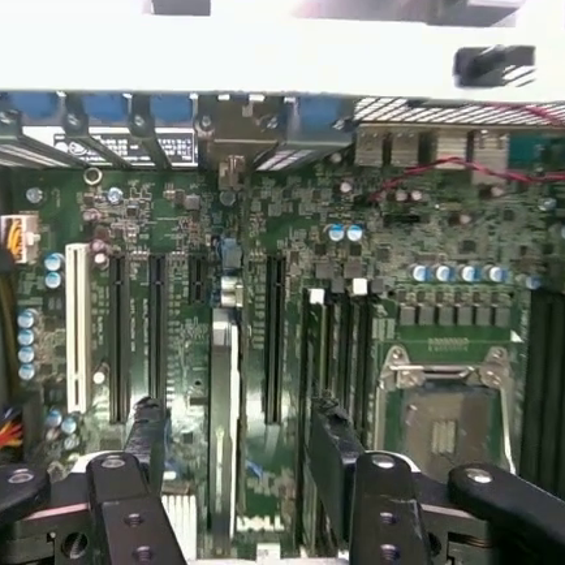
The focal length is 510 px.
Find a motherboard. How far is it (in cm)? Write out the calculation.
Position in the image: (374, 275)
Endpoints: (21, 377), (546, 318)
Size in the image = √((546 - 21)² + (377 - 318)²) = 528 px
True size ≈ 28.2 cm
Distance = focal length · true size / size in the image = 510 · 28.2 / 528 = 27.2 cm
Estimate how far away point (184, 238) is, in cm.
26.9
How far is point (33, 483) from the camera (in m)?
0.092
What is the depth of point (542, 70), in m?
0.118
